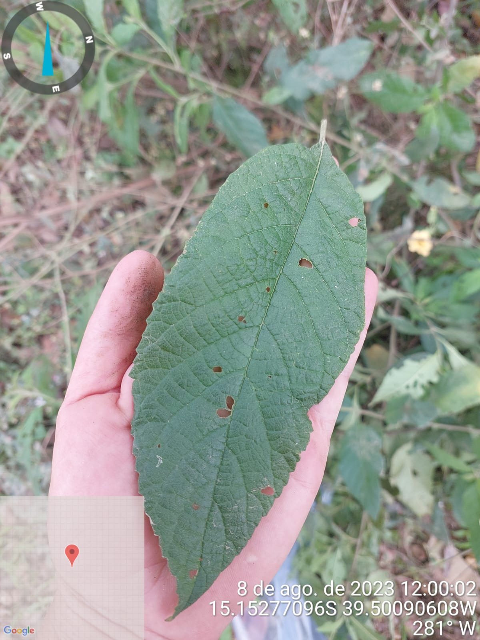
How far does the camera sit from the green leaf at [246, 355]?
(1) 29.5 centimetres
(2) 20.1 centimetres
(3) 13.7 centimetres
(4) 9.4 centimetres
Answer: 2
what is distance between the green leaf at [246, 355] and point [307, 386]
(1) 0.6 centimetres
(2) 2.3 centimetres
(3) 4.7 centimetres
(4) 1.2 centimetres
Answer: 2
What's the depth of point [236, 399] in this frame?
(1) 42.5 centimetres
(2) 20.1 centimetres
(3) 191.4 centimetres
(4) 90.2 centimetres
Answer: 2
What's the depth to point [185, 510]?
(1) 20.2 centimetres
(2) 9.4 centimetres
(3) 4.3 centimetres
Answer: 1
depth of point [280, 303]
(1) 20.4 centimetres
(2) 48.9 centimetres
(3) 31.5 centimetres
Answer: 1
